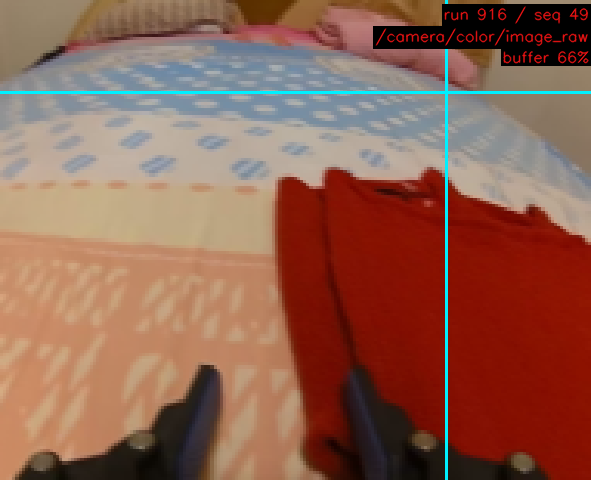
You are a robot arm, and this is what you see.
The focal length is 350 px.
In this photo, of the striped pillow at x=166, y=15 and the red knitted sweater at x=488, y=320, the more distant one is the striped pillow.
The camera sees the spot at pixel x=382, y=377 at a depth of 0.121 meters.
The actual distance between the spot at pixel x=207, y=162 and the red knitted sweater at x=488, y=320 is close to 0.228 meters.
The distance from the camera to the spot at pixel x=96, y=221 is 0.195 meters.
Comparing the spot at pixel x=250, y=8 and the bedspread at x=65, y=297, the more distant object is the spot at pixel x=250, y=8.
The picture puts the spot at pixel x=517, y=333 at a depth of 0.161 meters.
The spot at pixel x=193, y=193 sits 0.232 meters from the camera.
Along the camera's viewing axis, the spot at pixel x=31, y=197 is 0.207 meters out.
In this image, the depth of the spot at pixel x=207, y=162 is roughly 0.266 meters.
